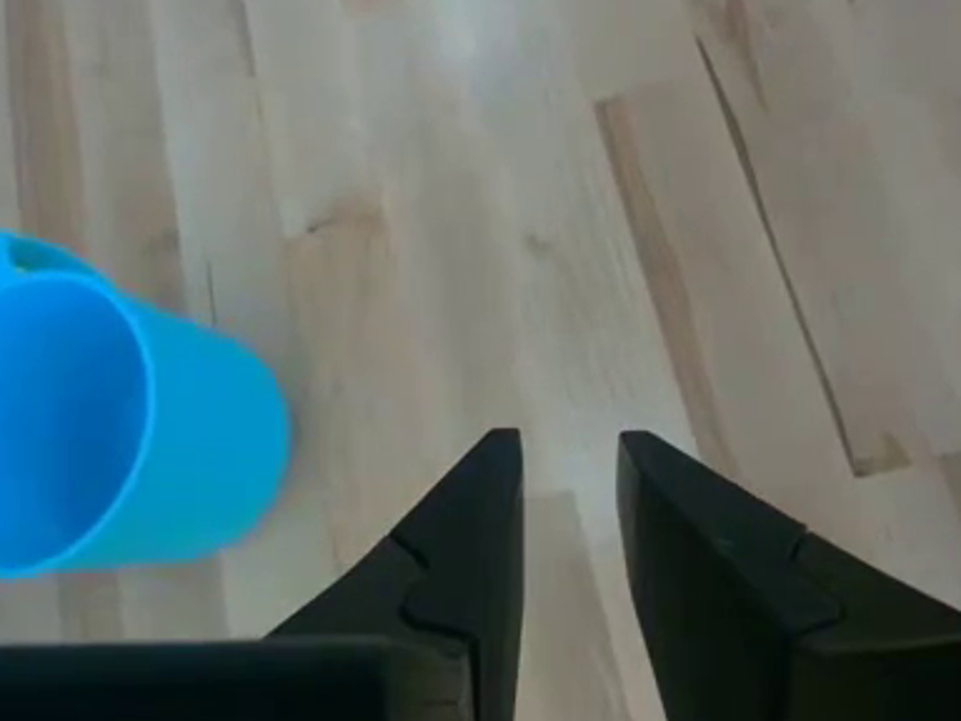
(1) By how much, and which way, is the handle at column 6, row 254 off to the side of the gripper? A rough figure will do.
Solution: Left by 172 millimeters.
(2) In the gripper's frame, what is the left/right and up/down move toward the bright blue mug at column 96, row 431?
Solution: Left by 161 millimeters / down by 82 millimeters.
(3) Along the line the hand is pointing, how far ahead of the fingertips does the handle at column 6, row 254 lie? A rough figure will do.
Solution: 152 millimeters.
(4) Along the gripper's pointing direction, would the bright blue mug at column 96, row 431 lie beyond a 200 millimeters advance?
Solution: No.
